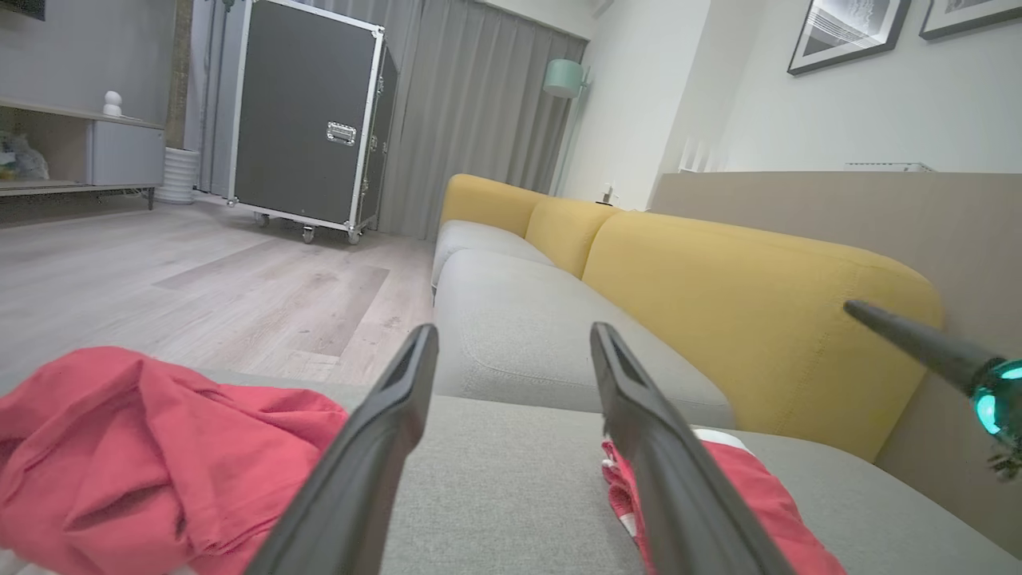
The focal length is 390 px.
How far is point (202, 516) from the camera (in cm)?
17.6
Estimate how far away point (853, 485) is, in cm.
48.0
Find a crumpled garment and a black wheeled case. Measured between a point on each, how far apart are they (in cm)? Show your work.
Crumpled garment: pixel (136, 454), depth ≈ 18.6 cm
Black wheeled case: pixel (307, 120), depth ≈ 217.5 cm
Gap in the image plane ≈ 148.0 cm
Depth gap = 217.5 - 18.6 = 198.9 cm
Distance = √(gap in the image plane² + depth gap²) = √(148.0² + 198.9²) = 247.9 cm
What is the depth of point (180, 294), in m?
1.32
